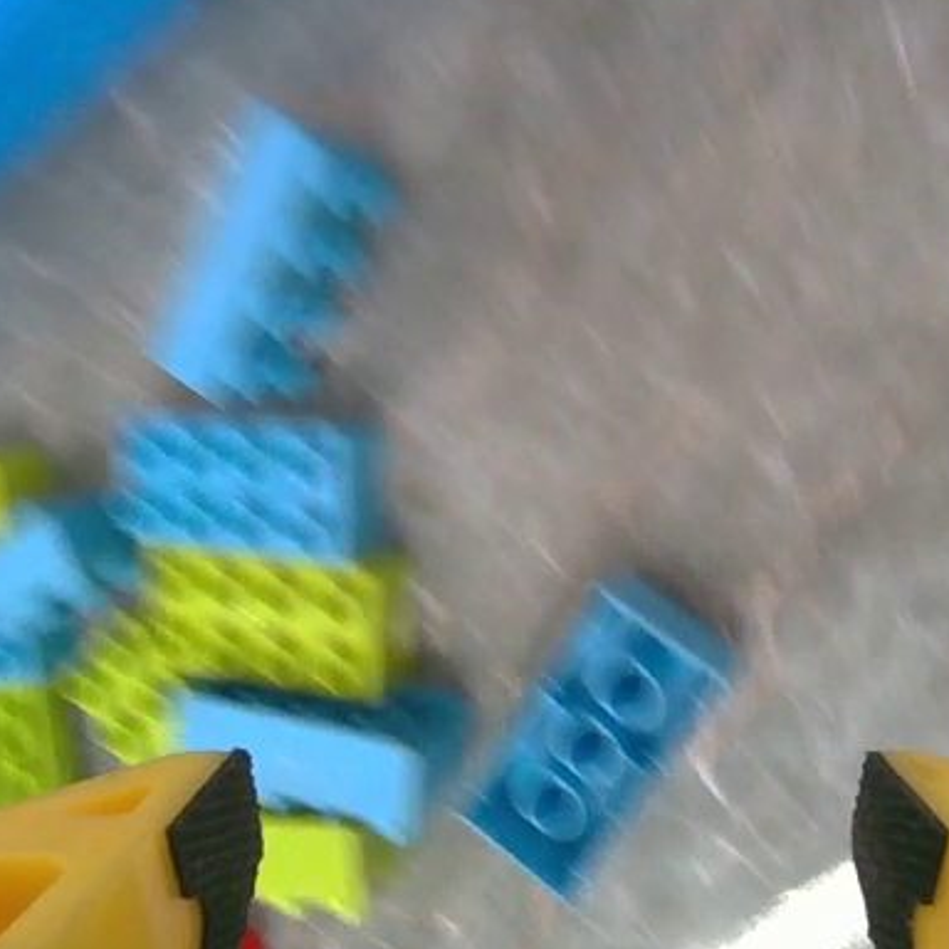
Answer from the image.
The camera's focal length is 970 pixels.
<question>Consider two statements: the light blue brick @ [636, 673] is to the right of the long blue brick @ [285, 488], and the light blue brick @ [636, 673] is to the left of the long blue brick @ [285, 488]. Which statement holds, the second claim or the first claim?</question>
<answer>The first claim</answer>
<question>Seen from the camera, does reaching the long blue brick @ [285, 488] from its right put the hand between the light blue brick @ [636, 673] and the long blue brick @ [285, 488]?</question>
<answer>Yes</answer>
